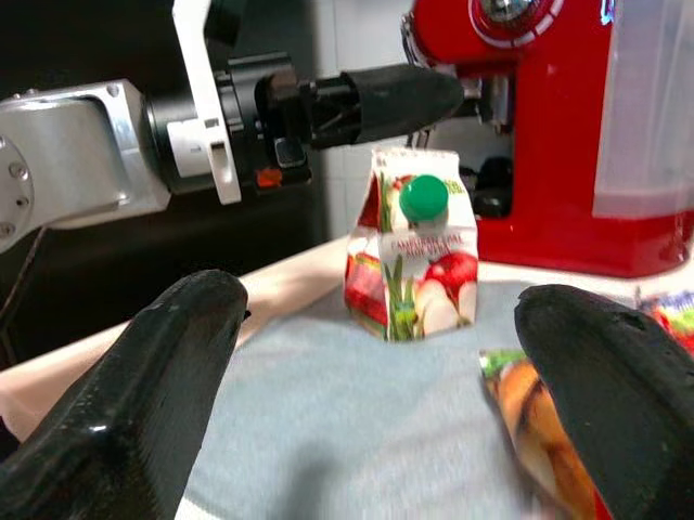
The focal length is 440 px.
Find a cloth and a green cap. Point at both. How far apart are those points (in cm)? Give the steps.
Cloth: at (338, 423), depth ≈ 19.8 cm
Green cap: at (425, 194), depth ≈ 27.0 cm
Offset across the image ≈ 12.6 cm
Depth offset = 27.0 - 19.8 = 7.2 cm
Straight-line distance = sqrt(offset across the image^2 + depth offset^2) = sqrt(12.6^2 + 7.2^2) = 14.5 cm
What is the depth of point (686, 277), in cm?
36.0
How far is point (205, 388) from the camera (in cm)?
8.2
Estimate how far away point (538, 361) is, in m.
0.10
